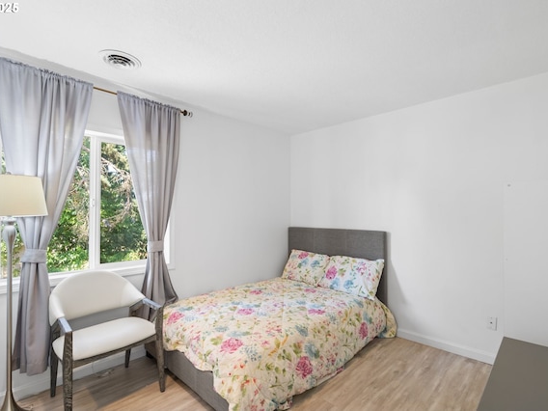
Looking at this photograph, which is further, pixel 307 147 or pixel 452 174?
pixel 307 147

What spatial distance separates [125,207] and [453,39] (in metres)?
3.02

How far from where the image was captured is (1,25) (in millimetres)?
1769

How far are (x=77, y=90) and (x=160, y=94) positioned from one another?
0.66m

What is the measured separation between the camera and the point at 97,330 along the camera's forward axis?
217cm

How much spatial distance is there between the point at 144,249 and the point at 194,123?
1435 millimetres

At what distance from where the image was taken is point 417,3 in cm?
149

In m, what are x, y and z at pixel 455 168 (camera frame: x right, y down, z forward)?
(1.78, -0.36, 2.74)

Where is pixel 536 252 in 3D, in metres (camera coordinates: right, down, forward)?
(2.03, 0.36, 2.15)

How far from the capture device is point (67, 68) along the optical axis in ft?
7.62

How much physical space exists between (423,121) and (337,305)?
2.09 m

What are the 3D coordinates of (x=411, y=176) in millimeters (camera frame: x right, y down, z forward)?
(1486, -317, 3050)

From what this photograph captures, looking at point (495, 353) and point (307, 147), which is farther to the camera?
point (307, 147)

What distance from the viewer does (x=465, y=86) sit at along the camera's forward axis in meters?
2.54

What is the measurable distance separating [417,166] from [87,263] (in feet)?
11.0

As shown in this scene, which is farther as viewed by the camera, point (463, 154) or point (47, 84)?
point (463, 154)

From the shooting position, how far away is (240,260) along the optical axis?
3.61 metres

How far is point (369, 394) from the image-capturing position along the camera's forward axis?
2.15 m

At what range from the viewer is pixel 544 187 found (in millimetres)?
2136

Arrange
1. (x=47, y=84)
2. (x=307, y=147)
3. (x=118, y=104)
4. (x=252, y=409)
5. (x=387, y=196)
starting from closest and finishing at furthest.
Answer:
1. (x=252, y=409)
2. (x=47, y=84)
3. (x=118, y=104)
4. (x=387, y=196)
5. (x=307, y=147)

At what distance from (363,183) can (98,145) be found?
2.81m

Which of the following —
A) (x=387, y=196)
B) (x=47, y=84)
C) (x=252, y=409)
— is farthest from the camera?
(x=387, y=196)

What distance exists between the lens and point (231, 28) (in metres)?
1.74
